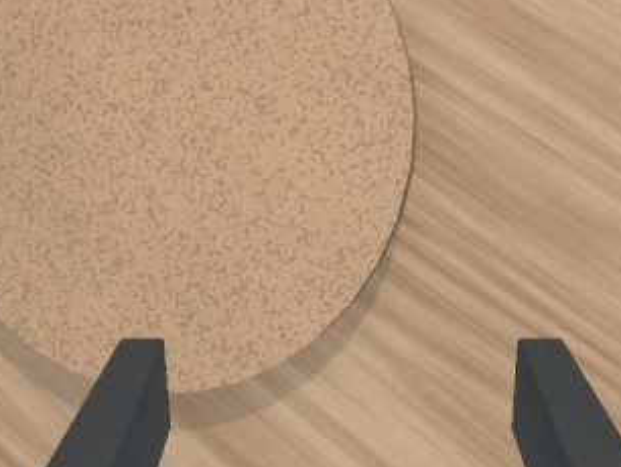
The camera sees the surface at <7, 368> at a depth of 174 mm.
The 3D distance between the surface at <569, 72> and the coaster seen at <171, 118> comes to 72 mm.
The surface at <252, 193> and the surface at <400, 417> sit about 48 mm from each other.
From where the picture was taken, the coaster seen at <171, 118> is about 153 mm away.
